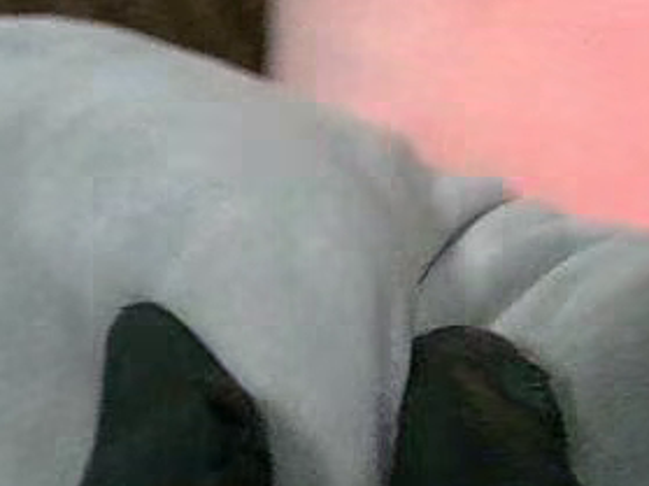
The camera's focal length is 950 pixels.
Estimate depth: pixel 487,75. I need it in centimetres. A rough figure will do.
I'd say 29cm.

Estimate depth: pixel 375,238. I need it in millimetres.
Approximately 96mm.

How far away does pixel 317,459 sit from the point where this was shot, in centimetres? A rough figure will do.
Looks like 8cm.

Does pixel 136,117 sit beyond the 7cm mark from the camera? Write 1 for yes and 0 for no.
1

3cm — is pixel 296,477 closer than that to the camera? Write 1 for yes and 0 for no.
0

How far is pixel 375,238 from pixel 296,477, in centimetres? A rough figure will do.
Approximately 3cm.

